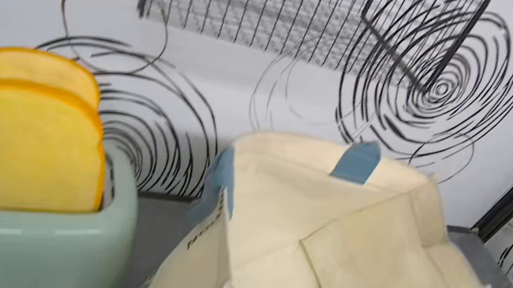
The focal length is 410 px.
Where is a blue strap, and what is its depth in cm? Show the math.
Pixel: (359, 159)
Endpoints: (346, 180), (372, 142)
Span in pixels = sqrt((372 - 346)^2 + (180 - 142)^2) = 46 px
Actual span: about 4.0 cm
Depth = focal length * actual span / span in pixels = 410 * 4.0 / 46 = 35.7 cm
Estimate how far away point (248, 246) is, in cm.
42.0
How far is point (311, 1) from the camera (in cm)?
48.4
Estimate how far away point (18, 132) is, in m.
0.297
